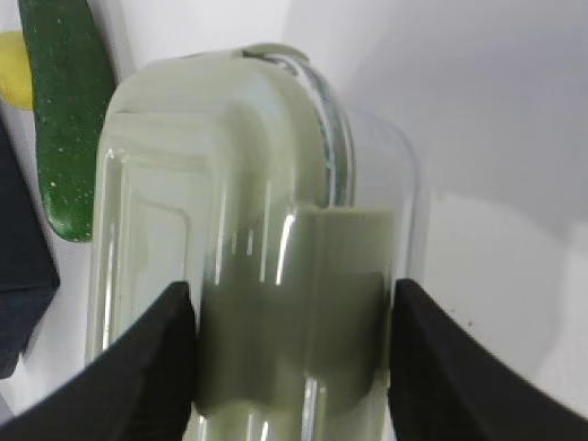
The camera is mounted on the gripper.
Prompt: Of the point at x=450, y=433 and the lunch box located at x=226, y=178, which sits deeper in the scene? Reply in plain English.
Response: Between the point at x=450, y=433 and the lunch box located at x=226, y=178, the one lying at greater depth is the lunch box located at x=226, y=178.

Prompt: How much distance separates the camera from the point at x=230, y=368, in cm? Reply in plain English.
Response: The range from the camera to the point at x=230, y=368 is 10.3 centimeters.

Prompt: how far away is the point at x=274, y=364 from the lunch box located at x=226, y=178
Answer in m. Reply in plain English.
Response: The estimated distance from the point at x=274, y=364 to the lunch box located at x=226, y=178 is 0.034 meters.

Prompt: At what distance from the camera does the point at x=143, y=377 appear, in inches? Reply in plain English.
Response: The camera sees the point at x=143, y=377 at a depth of 3.2 inches.

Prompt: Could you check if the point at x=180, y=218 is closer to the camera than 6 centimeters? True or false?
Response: false

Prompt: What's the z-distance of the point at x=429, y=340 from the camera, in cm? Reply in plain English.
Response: The distance between the lens and the point at x=429, y=340 is 9.2 centimeters.

